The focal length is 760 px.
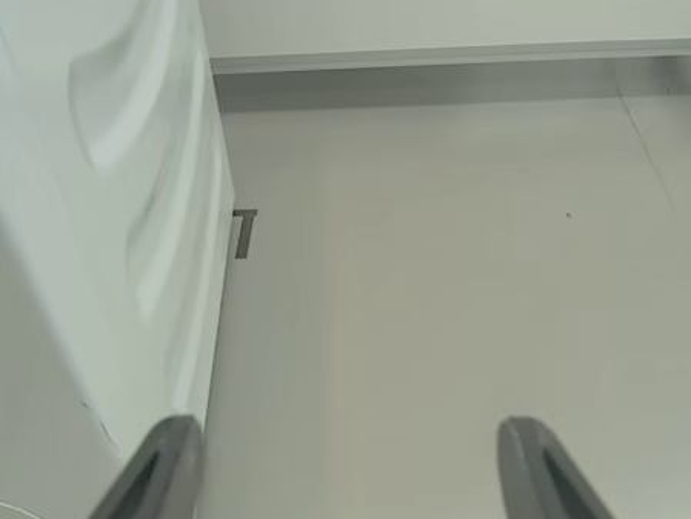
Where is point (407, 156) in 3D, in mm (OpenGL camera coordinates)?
(64, 110, -850)

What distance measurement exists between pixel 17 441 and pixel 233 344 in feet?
0.980

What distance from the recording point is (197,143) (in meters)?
0.587

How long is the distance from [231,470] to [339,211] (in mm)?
324

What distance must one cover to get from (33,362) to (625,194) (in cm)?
63.7

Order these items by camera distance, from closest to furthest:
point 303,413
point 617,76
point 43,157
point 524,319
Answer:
point 43,157, point 303,413, point 524,319, point 617,76

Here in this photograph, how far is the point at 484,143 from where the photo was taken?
2.839 feet

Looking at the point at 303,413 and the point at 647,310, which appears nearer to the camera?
the point at 303,413

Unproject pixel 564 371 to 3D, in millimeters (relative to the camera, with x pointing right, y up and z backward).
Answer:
(172, -89, -604)

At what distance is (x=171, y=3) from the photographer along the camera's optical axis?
0.532 metres

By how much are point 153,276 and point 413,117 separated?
1.762 feet

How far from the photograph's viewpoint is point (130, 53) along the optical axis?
426 mm

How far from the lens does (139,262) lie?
0.414 meters

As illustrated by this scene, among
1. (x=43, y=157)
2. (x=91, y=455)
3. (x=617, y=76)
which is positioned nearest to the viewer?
(x=43, y=157)

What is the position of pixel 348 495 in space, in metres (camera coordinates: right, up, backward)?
(0.001, -0.164, -0.516)

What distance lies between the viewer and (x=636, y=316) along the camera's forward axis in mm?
651

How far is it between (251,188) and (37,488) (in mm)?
483

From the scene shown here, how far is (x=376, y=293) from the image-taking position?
68.2 centimetres

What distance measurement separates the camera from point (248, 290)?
685 millimetres

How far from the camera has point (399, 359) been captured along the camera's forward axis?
2.025 ft

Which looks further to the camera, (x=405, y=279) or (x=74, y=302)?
(x=405, y=279)

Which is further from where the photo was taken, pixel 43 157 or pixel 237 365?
pixel 237 365

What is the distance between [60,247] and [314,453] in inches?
11.59
